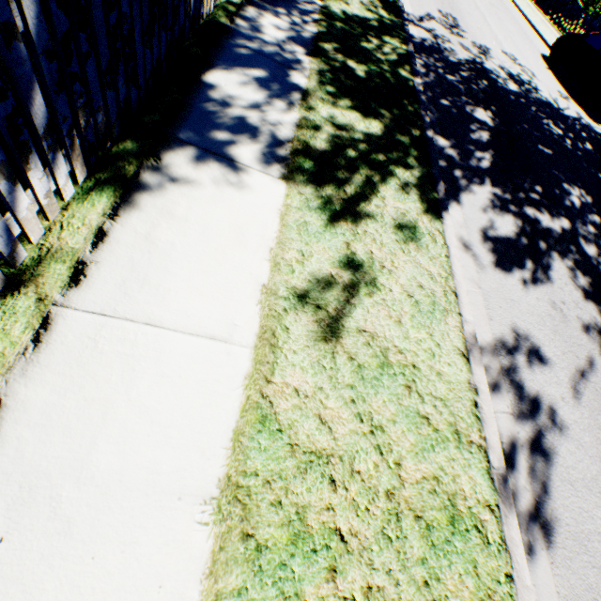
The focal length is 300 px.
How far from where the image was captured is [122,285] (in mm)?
1928

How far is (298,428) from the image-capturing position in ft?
6.23

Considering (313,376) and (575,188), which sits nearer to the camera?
(313,376)

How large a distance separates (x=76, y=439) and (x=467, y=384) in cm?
276

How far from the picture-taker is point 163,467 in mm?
1570

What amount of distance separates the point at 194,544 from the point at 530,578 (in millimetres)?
2339

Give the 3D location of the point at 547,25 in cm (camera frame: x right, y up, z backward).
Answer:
(1454, 1614, -1766)

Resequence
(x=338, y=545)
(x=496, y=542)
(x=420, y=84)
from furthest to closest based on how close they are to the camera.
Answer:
(x=420, y=84), (x=496, y=542), (x=338, y=545)

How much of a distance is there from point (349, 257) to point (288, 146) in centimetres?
147

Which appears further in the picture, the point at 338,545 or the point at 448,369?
the point at 448,369

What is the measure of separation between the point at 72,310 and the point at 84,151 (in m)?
1.22

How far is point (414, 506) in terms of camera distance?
6.33 feet

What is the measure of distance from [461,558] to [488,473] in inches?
24.4

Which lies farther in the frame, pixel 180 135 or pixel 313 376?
pixel 180 135

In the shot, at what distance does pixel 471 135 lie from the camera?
18.3ft

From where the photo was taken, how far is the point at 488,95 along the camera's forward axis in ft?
23.4

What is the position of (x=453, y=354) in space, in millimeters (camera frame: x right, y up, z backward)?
(1356, -480, -2670)

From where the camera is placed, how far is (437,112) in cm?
552

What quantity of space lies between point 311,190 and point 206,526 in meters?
2.77

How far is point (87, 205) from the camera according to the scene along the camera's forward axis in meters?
2.09

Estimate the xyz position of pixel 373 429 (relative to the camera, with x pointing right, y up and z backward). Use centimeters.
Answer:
(50, -89, -207)

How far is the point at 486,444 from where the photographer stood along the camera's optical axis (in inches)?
92.6

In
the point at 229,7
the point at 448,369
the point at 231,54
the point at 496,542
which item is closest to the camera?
the point at 496,542
